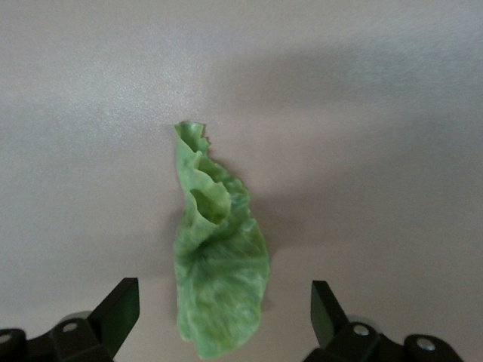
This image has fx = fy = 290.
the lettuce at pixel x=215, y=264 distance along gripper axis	3.6 centimeters
